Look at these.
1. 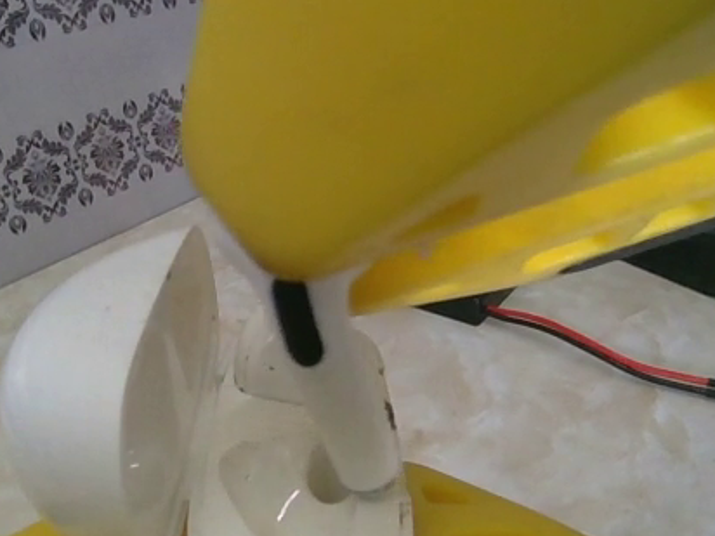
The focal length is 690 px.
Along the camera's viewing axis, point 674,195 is 0.06 metres out.
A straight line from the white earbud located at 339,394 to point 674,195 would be 0.03 metres long.
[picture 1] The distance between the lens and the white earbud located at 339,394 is 0.06 metres.
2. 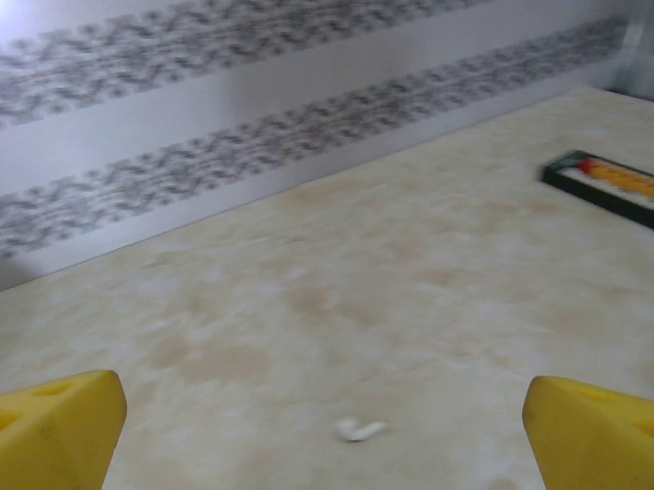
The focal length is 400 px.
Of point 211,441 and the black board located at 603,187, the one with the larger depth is the black board located at 603,187.
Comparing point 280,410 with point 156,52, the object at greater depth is point 156,52.
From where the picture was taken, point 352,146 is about 0.56 metres away.
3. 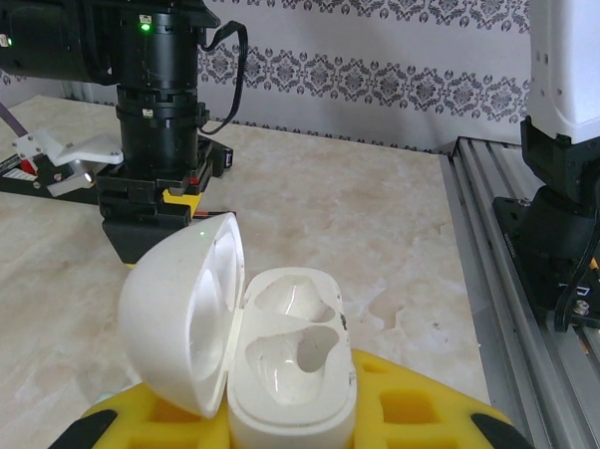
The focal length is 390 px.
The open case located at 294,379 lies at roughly 0.06 metres from the camera.
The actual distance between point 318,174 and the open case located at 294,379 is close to 0.47 metres.
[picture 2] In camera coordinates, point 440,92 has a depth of 0.58 metres.
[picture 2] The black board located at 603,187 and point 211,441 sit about 0.46 metres from each other.
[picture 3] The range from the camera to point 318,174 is 0.53 metres.
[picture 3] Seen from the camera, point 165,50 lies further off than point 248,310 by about 0.17 metres.
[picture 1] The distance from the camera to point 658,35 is 0.03 metres.
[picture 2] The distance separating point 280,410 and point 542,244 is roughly 0.30 metres.
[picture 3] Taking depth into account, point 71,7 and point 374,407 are 0.27 metres apart.
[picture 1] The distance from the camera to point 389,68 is 0.04 metres.
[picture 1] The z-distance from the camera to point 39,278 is 0.51 metres.
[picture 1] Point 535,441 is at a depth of 0.33 metres.
